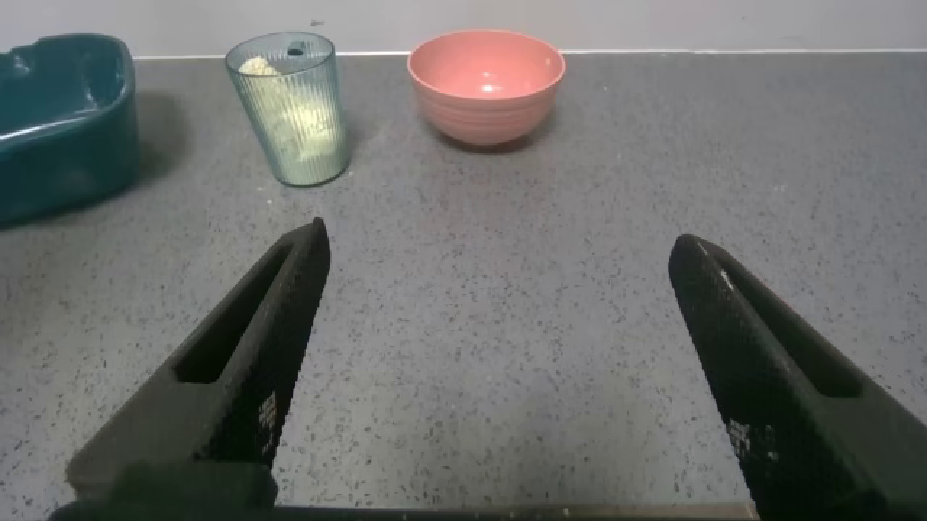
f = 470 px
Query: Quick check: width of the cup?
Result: 7.6 cm
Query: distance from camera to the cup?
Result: 36.7 cm.
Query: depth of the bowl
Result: The bowl sits about 50.7 cm away.
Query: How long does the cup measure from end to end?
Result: About 13.5 cm, I think.
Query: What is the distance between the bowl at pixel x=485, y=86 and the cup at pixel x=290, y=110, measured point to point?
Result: Straight line: 22.5 cm.
